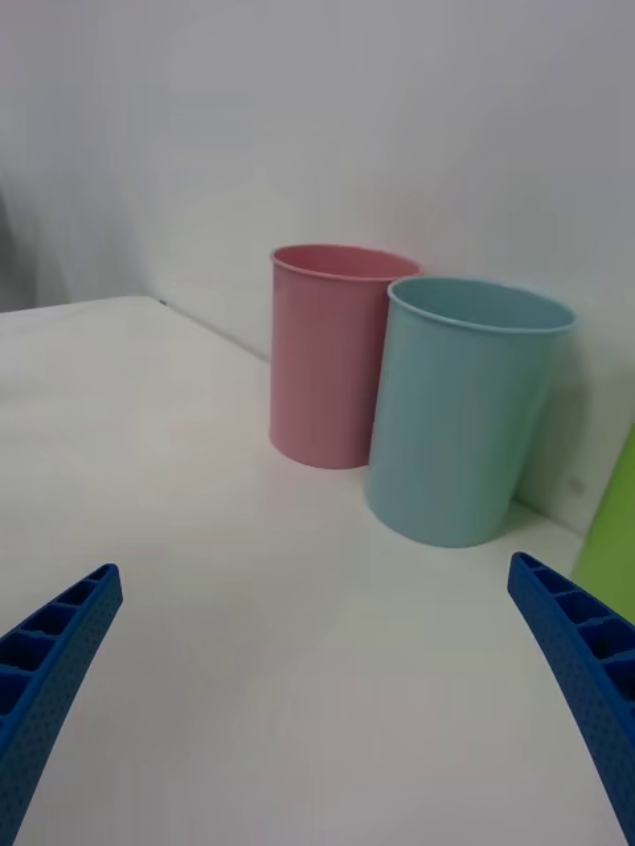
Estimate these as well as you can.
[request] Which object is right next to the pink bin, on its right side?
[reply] A light blue bin is right next to the pink bin.
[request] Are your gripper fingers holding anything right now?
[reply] No, nothing is held.
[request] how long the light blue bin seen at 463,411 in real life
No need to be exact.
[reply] Measured end to end, the light blue bin seen at 463,411 is approximately 0.27 metres.
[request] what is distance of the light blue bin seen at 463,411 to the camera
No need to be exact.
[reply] The range from the camera to the light blue bin seen at 463,411 is 0.43 metres.
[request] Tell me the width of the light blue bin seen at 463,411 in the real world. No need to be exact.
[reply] The span of the light blue bin seen at 463,411 from edge to edge is 0.14 metres.
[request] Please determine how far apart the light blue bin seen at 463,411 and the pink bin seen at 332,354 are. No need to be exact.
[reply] Going straight from the light blue bin seen at 463,411 to the pink bin seen at 332,354 covers 0.16 metres.
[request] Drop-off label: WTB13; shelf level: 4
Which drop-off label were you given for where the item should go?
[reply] The drop-off label is WTB13.
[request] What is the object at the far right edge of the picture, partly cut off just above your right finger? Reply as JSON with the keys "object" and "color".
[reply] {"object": "bin", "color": "lime green"}
